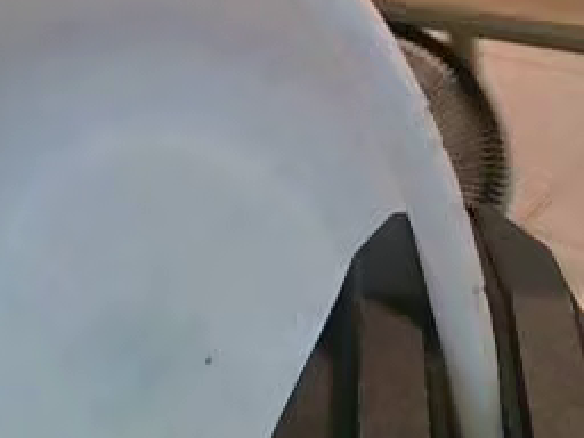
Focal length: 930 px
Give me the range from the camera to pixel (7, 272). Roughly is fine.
about 148 millimeters
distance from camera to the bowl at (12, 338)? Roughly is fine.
about 148 millimeters
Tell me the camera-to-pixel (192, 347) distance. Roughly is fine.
about 130 millimeters
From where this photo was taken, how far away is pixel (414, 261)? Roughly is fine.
about 82 millimeters
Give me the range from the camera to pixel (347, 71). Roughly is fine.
about 83 millimeters
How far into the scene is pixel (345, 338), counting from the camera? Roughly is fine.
about 78 millimeters
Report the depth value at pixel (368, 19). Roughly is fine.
about 82 millimeters
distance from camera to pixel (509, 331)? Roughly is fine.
about 79 millimeters
